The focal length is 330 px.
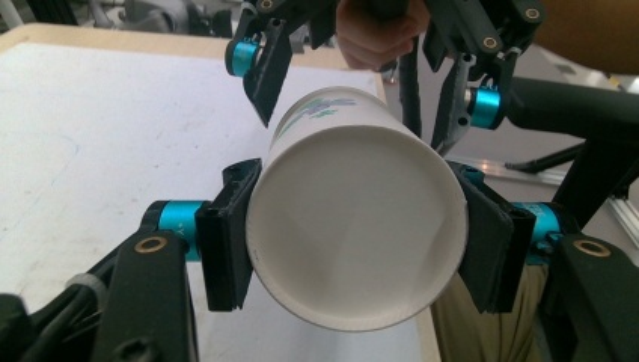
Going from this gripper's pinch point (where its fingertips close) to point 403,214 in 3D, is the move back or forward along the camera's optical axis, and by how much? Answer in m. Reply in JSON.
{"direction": "back", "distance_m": 0.033}

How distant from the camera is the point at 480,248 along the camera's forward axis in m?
0.08

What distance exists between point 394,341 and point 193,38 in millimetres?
534

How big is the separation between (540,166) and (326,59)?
1061mm

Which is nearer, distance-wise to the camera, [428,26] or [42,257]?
[428,26]

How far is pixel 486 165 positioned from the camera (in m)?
1.22

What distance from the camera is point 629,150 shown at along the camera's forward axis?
350 mm

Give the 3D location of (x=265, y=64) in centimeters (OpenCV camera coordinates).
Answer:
(-2.3, -4.9, 13.8)

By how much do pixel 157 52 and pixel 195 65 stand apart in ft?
0.28

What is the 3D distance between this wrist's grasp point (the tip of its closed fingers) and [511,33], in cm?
10.1

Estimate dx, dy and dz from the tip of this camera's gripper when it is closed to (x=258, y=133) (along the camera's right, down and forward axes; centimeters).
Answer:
(-7.5, -5.8, 23.6)

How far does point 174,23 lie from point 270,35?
6.101 ft

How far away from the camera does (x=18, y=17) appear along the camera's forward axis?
164.5cm

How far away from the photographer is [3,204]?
260 mm

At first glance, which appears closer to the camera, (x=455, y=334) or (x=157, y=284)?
(x=157, y=284)

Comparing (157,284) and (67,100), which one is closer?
(157,284)

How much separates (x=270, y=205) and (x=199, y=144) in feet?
0.91

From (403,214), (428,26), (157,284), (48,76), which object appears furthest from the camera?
(48,76)

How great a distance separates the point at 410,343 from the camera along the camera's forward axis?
0.688 ft

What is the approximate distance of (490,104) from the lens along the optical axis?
12.7 cm

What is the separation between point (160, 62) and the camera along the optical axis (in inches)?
17.48

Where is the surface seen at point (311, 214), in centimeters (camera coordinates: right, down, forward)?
(-0.2, 0.8, 8.0)

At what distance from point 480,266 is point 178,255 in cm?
7.0

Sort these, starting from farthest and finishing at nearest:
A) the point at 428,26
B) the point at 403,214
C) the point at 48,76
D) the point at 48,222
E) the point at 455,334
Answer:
the point at 48,76, the point at 455,334, the point at 48,222, the point at 428,26, the point at 403,214

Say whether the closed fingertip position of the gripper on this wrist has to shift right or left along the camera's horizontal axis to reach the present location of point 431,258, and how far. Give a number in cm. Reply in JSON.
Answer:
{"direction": "right", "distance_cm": 1.9}

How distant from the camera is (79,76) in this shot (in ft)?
1.33

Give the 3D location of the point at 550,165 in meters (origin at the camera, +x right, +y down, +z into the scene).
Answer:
(0.834, -0.057, 1.172)
